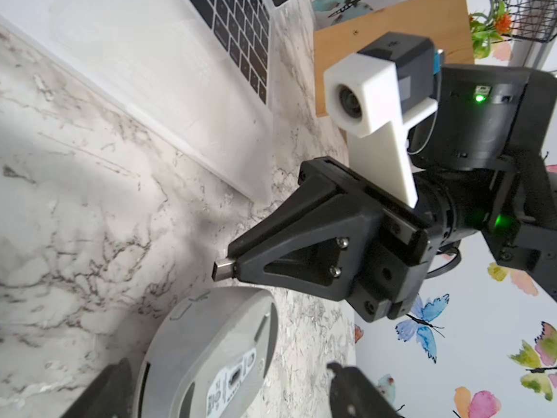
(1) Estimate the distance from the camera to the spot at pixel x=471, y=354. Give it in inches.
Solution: about 29.8 inches
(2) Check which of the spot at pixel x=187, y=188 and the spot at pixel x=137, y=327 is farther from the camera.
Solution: the spot at pixel x=187, y=188
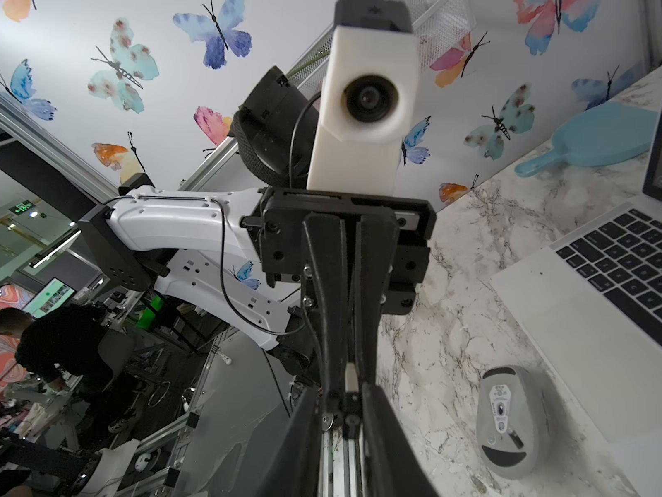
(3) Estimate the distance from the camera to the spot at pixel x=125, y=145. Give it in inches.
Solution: about 23.7 inches
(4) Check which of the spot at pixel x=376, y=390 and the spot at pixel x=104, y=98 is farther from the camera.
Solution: the spot at pixel x=104, y=98
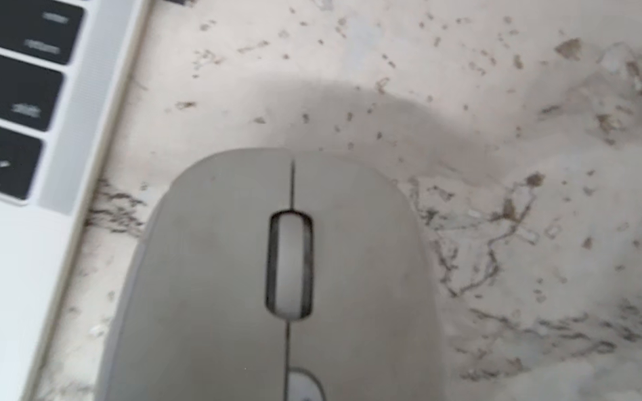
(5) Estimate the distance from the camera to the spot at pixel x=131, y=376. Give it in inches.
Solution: about 2.6 inches
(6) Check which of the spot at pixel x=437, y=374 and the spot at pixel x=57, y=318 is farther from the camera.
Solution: the spot at pixel x=57, y=318
